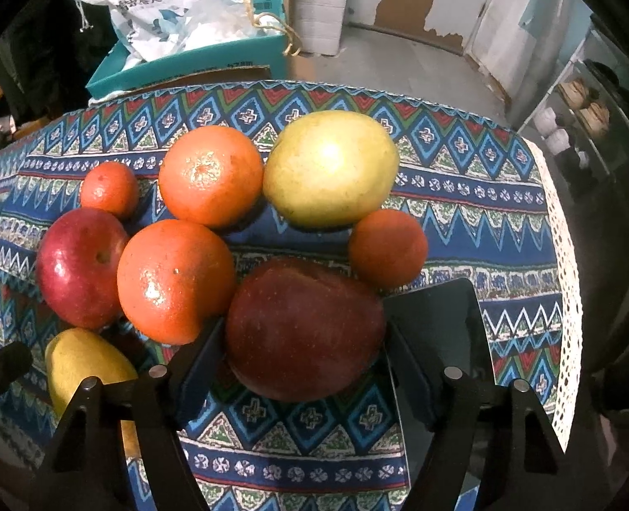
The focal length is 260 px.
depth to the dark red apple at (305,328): 8.7 centimeters
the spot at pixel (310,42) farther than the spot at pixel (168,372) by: 69.1 centimeters
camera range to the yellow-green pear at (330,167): 12.1 centimeters
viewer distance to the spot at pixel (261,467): 11.5 centimeters
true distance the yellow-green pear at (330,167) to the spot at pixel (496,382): 18.3 centimeters
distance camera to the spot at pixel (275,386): 8.9 centimeters
